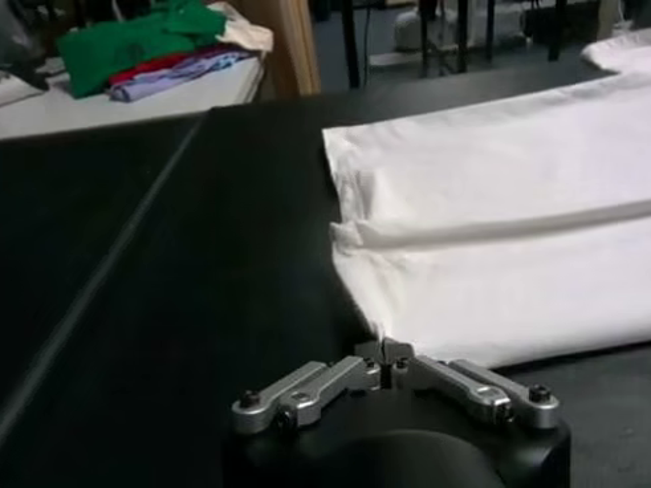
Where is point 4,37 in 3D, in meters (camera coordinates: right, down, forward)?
(-1.465, -0.945, 2.130)

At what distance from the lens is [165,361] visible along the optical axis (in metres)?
0.265

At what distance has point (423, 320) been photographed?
25.6cm

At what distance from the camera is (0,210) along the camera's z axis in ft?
1.518

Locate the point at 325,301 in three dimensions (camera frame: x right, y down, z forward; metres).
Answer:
(0.001, 0.037, 0.280)

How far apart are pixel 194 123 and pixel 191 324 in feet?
1.185

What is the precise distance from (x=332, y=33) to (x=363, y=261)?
465.1 cm

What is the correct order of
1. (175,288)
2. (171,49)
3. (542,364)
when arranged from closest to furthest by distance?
(542,364), (175,288), (171,49)

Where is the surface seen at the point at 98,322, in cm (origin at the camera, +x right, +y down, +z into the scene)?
(-15.0, 5.2, 30.2)

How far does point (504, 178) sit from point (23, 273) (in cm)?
39.1

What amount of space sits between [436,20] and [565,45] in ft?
3.328

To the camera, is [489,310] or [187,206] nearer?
[489,310]

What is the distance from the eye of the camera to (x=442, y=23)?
11.137ft

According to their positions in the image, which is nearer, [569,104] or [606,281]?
[606,281]

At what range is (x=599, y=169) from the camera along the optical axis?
328 millimetres

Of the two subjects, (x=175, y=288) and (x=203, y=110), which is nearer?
(x=175, y=288)

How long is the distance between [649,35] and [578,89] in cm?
24.2

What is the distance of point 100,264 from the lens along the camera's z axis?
356 mm

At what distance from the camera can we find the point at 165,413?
0.236m

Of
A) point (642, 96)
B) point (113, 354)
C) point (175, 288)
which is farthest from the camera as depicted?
point (642, 96)

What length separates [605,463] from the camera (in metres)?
0.174

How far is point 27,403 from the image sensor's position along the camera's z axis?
0.849 ft

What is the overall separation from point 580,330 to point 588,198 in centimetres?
10.9
